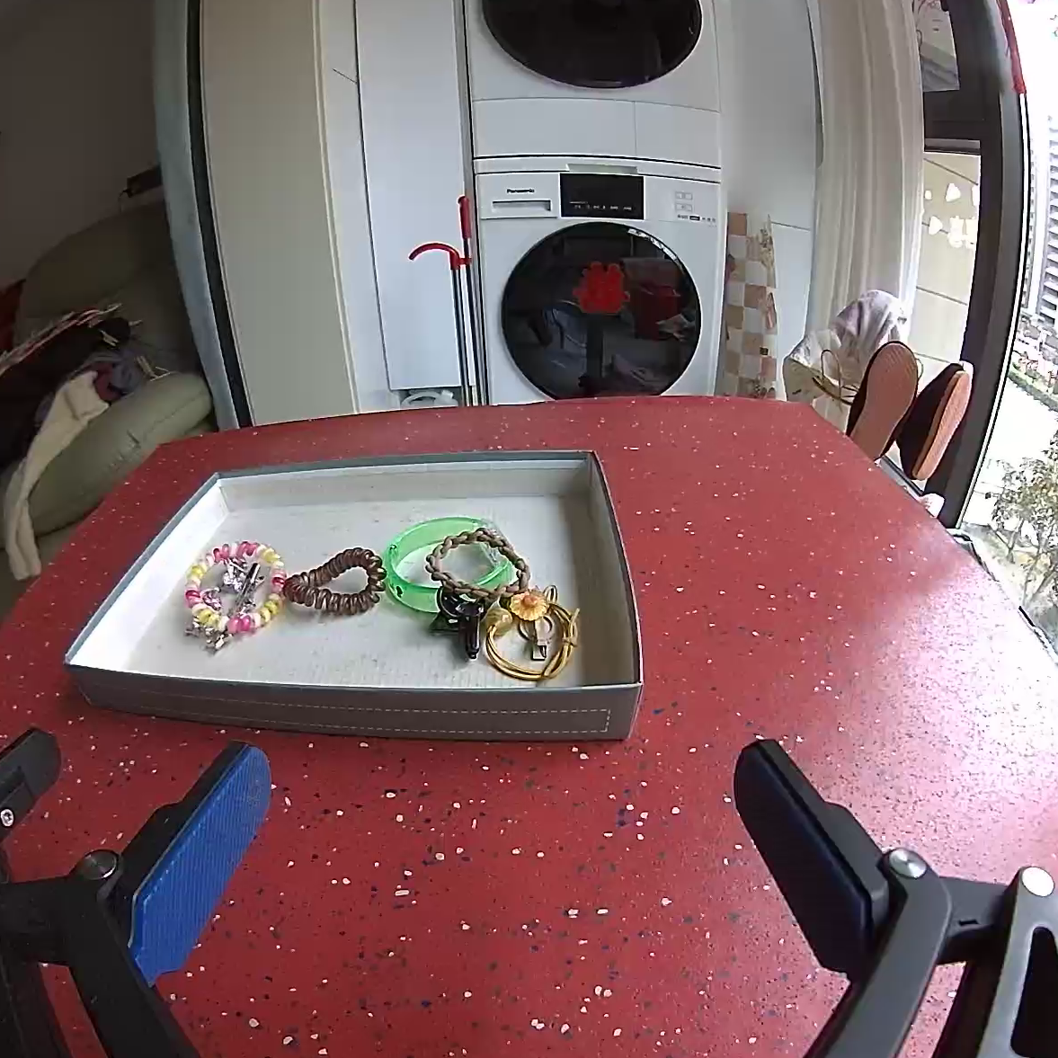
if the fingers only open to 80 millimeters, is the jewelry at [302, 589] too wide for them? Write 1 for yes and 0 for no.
0
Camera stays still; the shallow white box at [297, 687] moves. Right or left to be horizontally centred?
Right.
